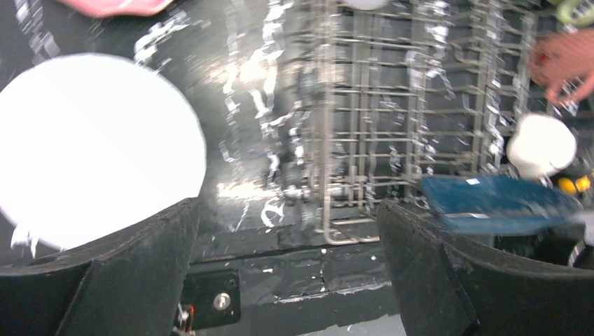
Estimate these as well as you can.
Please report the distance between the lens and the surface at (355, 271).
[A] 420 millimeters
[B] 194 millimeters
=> A
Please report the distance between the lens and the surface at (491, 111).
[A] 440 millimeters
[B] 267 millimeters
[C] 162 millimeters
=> A
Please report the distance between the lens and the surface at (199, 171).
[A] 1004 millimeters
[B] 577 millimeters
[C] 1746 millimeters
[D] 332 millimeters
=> D
